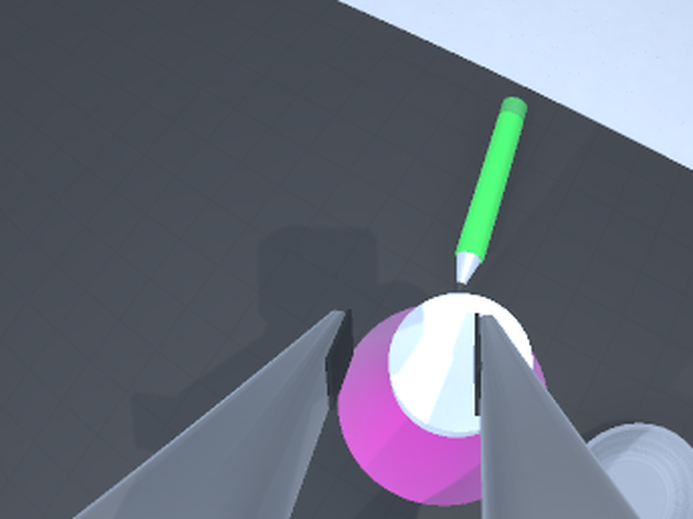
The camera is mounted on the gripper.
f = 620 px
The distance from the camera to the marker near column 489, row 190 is 34.7 cm.
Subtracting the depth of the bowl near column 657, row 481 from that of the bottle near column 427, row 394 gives -16.4 cm.
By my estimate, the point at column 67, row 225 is 37.9 cm from the camera.
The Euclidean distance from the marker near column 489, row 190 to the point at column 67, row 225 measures 26.9 cm.
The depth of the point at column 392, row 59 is 40.7 cm.
